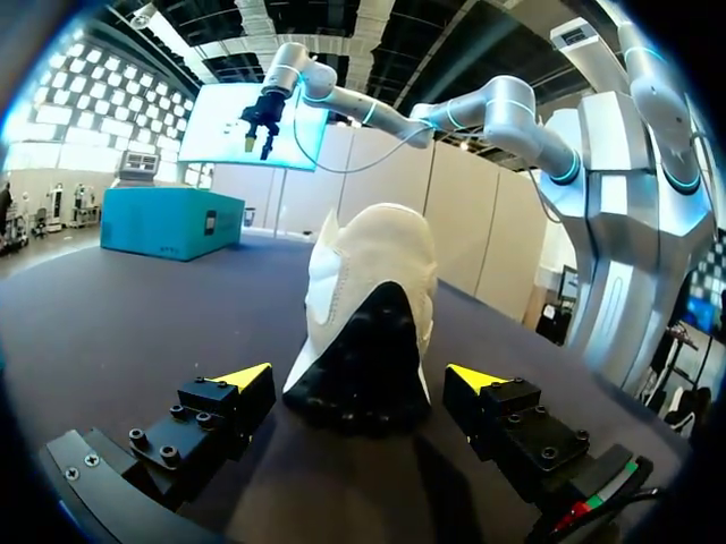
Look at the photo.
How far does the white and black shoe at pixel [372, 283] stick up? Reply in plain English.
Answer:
Its top is 116mm up.
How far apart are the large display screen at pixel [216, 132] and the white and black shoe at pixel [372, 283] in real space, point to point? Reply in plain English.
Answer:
Looks like 1797mm.
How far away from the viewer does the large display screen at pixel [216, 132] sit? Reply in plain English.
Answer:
Its depth is about 1205mm.
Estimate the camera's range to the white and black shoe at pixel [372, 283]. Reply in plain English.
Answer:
Roughly 107mm from the viewpoint.
